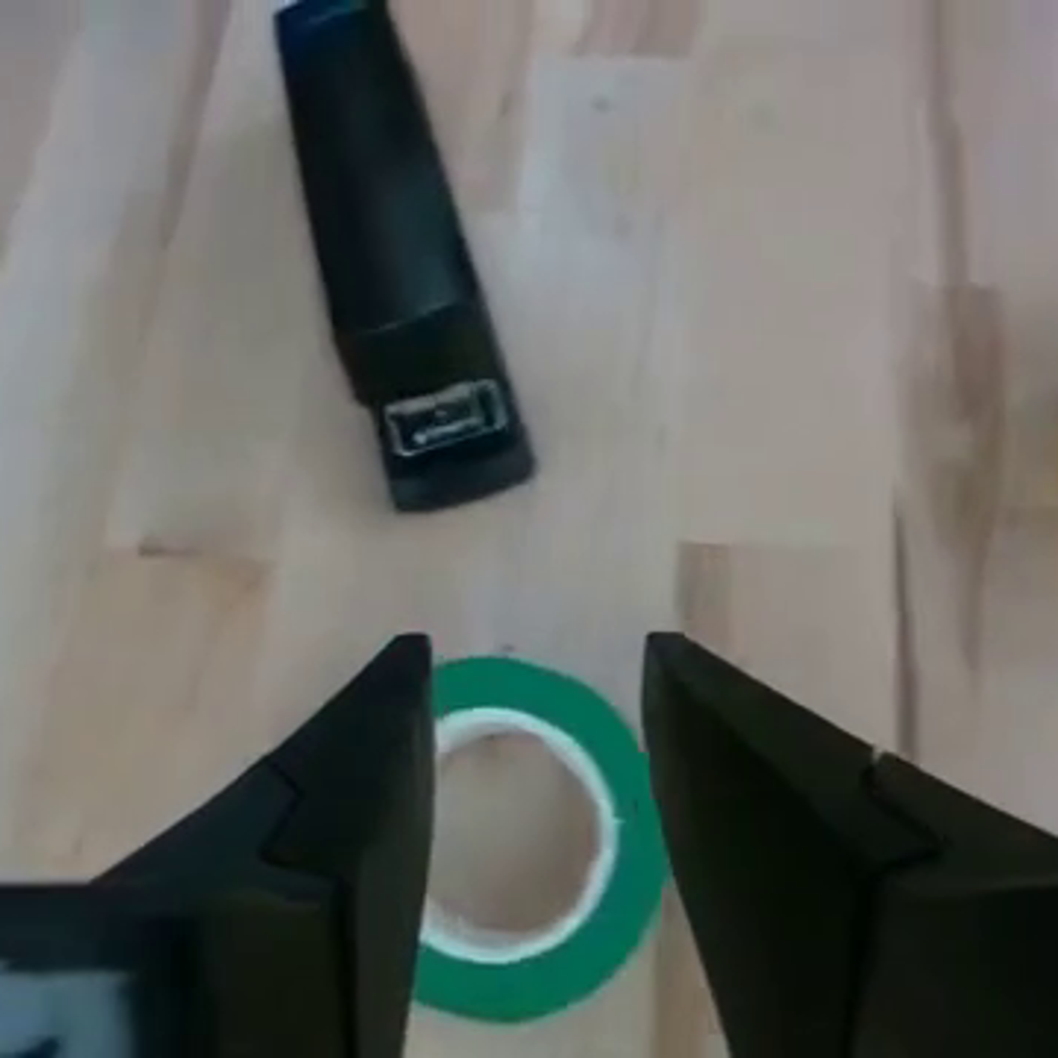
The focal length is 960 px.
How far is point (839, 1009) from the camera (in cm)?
6.5
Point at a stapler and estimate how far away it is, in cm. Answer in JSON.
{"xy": [392, 271], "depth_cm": 16.9}
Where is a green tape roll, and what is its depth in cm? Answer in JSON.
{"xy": [518, 839], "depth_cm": 18.8}
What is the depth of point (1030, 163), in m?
0.22
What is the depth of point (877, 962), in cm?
6.1
